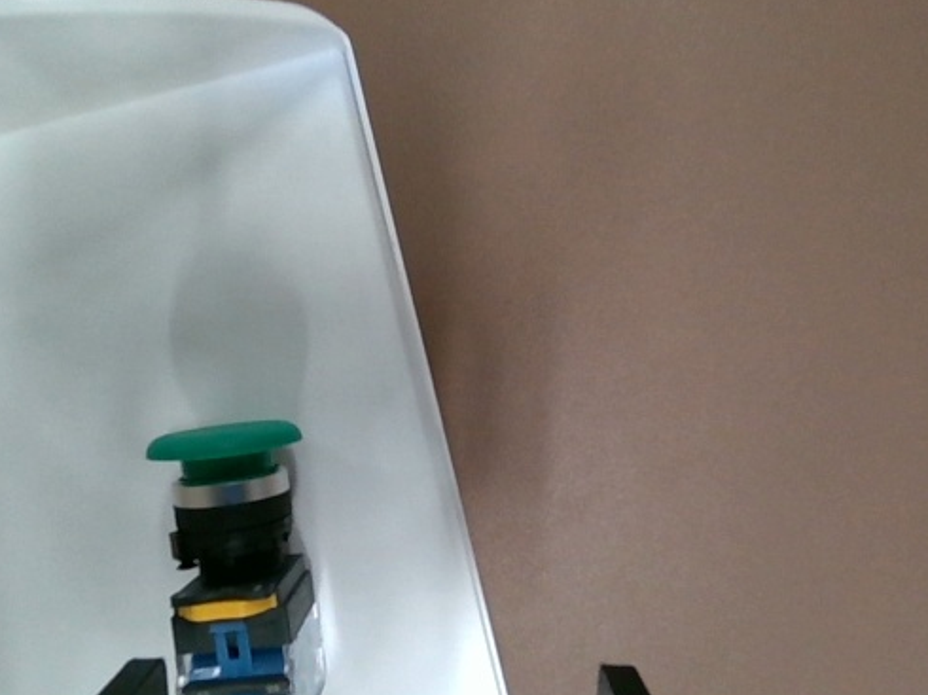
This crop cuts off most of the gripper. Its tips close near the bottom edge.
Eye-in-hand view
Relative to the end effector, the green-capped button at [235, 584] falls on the left.
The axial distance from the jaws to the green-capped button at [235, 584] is 0.020 m.
